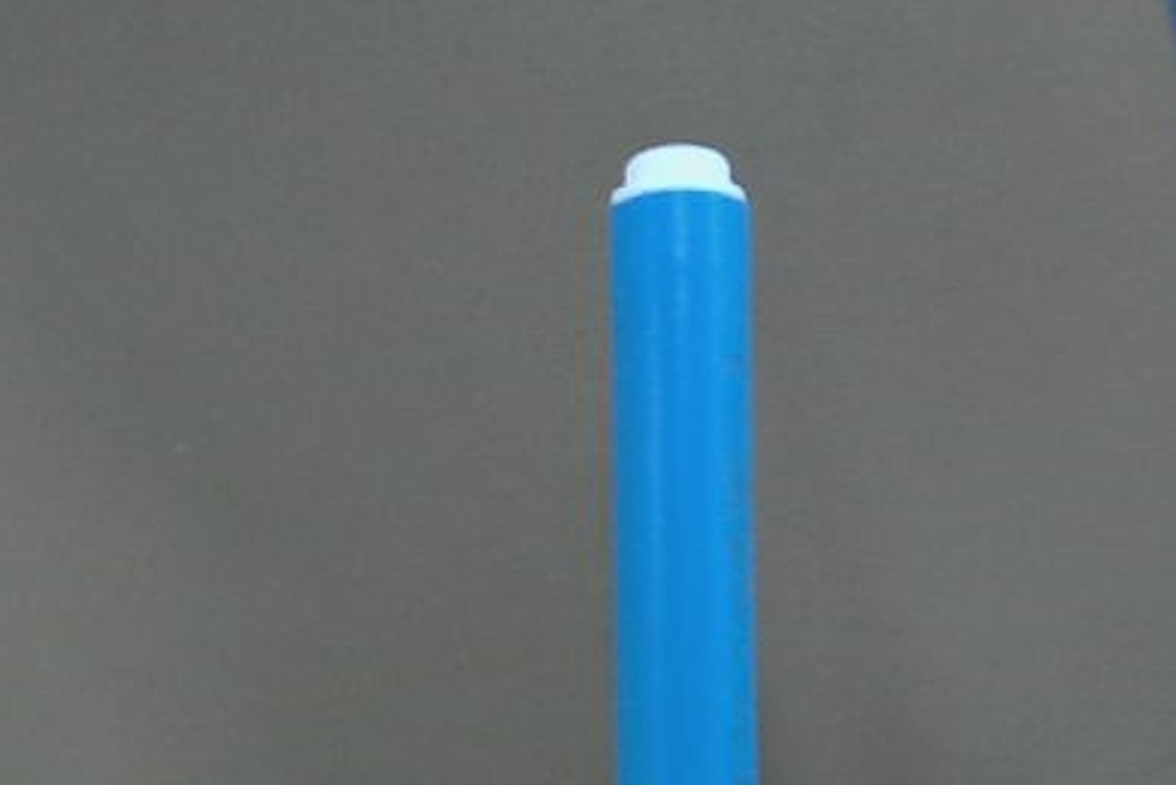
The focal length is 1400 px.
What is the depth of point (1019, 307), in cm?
24.2
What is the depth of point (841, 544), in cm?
24.7
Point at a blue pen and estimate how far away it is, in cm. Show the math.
Location: (689, 671)
Edge pixels: (620, 651), (753, 649)
Span in pixels = √((753 − 620)² + (651 − 649)²) = 133 px
Real span ≈ 1.3 cm
Distance from the camera = focal length × real span ÷ span in pixels = 1400 × 1.3 ÷ 133 = 13.7 cm
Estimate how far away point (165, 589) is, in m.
0.265
